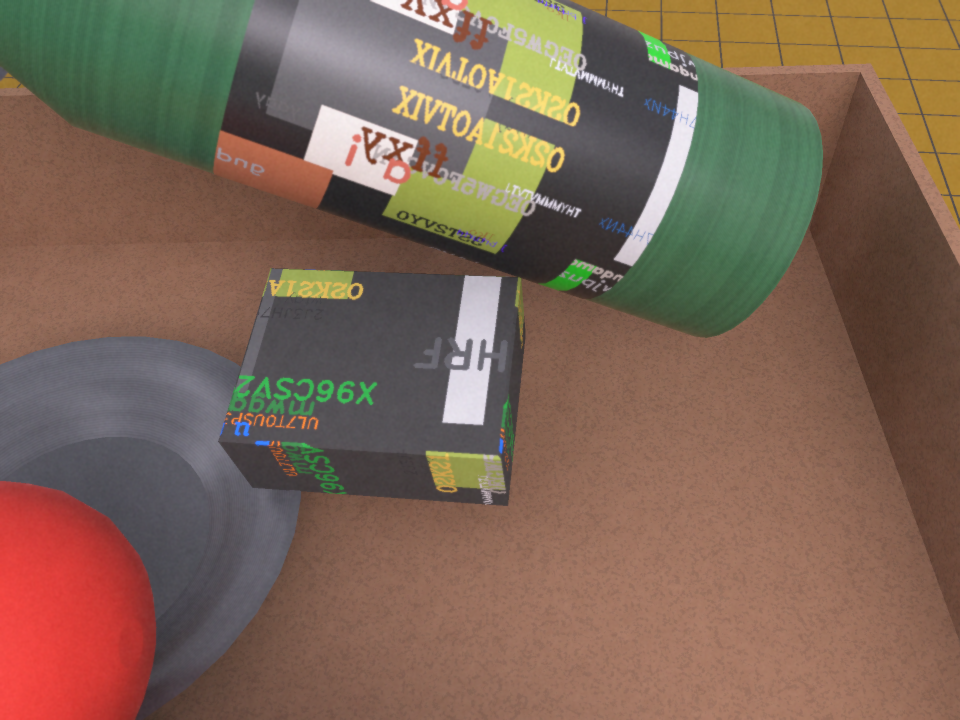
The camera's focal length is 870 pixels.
Query: Depth to the box seen at x=381, y=386, please.
Result: approximately 244 millimeters
Query: Distance of the surface at x=796, y=381 from the lens?
Result: approximately 309 millimeters
Query: Which is further into the scene, the surface at x=395, y=667 or the surface at x=783, y=56?
Result: the surface at x=783, y=56
Query: How far is the surface at x=502, y=549 from where the picture was taken?
Result: approximately 270 millimeters
Query: Of the surface at x=521, y=439 and the surface at x=602, y=211, which is a longer way from the camera?
Result: the surface at x=521, y=439
Query: what depth is the surface at x=907, y=100 at
Result: approximately 424 millimeters
Query: How far would I have to move to get from the surface at x=395, y=667 to the box seen at x=381, y=386 in a straight line?
Result: approximately 80 millimeters
